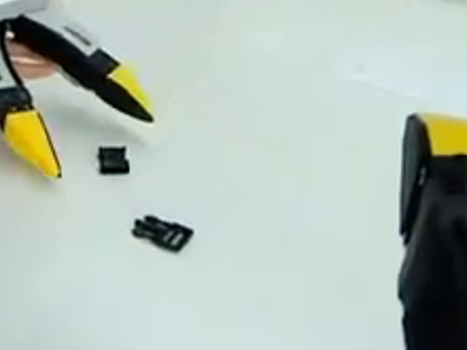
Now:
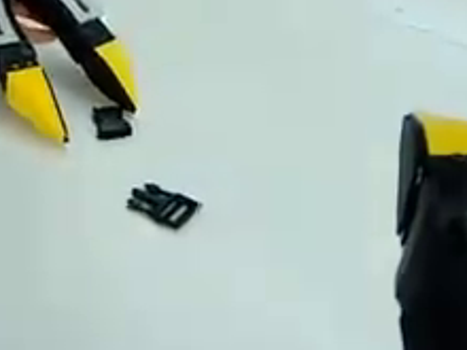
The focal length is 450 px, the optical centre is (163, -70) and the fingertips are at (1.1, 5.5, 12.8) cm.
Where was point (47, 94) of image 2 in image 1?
[43, 135]
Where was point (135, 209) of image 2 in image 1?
[137, 236]
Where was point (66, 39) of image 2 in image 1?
[73, 69]
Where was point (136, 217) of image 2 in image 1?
[137, 243]
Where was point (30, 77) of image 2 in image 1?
[27, 119]
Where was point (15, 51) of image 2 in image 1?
[13, 95]
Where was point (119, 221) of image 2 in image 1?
[117, 248]
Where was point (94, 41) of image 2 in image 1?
[102, 69]
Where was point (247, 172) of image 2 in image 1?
[239, 205]
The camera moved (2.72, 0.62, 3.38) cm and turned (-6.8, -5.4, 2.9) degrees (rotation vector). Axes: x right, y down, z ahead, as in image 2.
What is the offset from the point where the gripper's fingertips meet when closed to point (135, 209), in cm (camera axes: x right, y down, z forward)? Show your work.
Match in image 1: (137, 236)
Lens distortion: significant, but it mostly cancels in the depth
Without the rotation = (137, 236) rotated by (6.8, 5.4, -2.9) degrees = (193, 163)
Parallax in x = 193 - 135 = 58 px
Pixels from centre = 193 - 163 = 30 px
Depth = (focal length * move right - pixels from centre * move ahead) / parallax = (450 * 2.72 - 30 * 3.38) / 58 = (1224 - 101.4) / 58 = 1122.6 / 58 = 19.4 cm
Right of the camera ≈ -1.4 cm
Down from the camera ≈ 14.1 cm
Offset = (right, down, depth) - fingertips = (-1.4, 14.1, 19.4) - (1.1, 5.5, 12.8) = (-2.5, 8.6, 6.6) cm
Between the fingers? no
